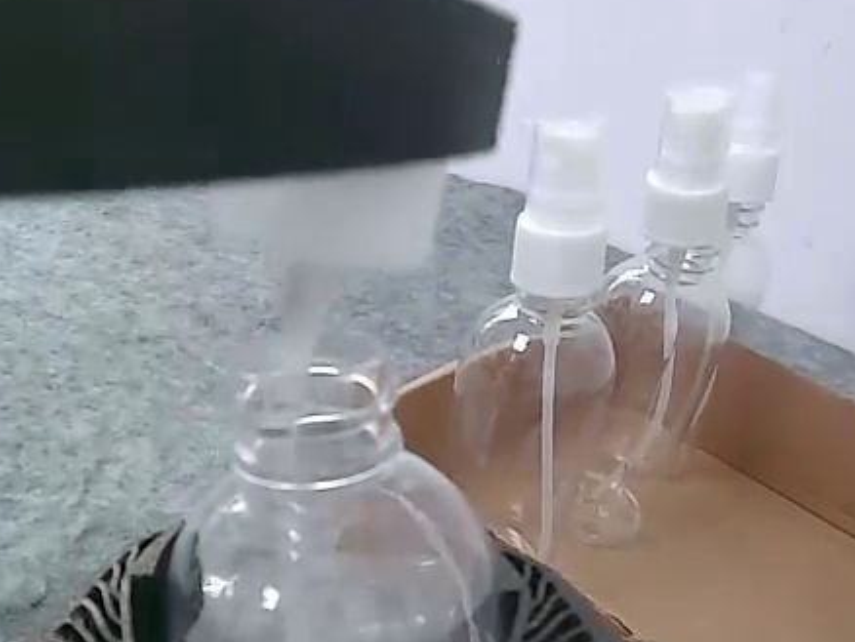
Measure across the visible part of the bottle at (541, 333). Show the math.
Actual size ≈ 3.6 cm
Edges: (481, 319), (612, 351)
Size in pixels = √((612 - 481)² + (351 - 319)²) = 135 px
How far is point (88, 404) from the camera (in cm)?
33.5
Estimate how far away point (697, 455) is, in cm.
35.5
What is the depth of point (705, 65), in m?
0.446
